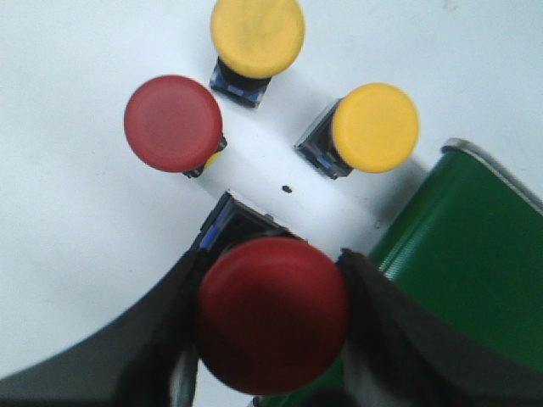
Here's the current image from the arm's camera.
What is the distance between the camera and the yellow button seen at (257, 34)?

16.9 centimetres

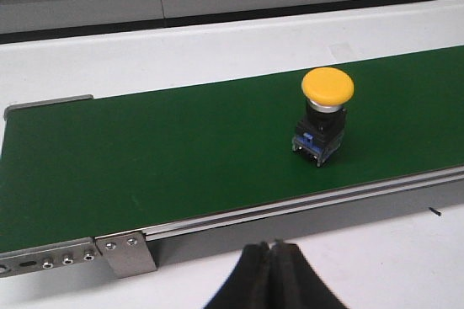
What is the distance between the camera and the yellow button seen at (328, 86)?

29.4 centimetres

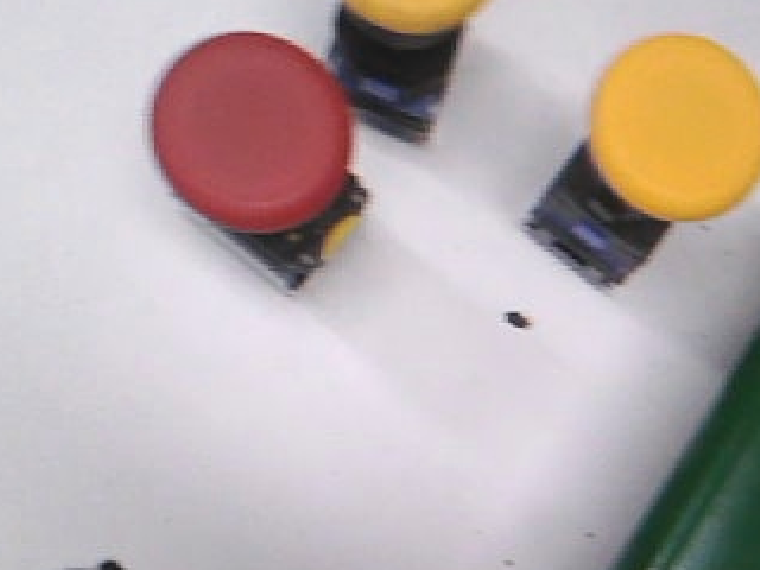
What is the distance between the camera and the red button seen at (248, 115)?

22.2 centimetres

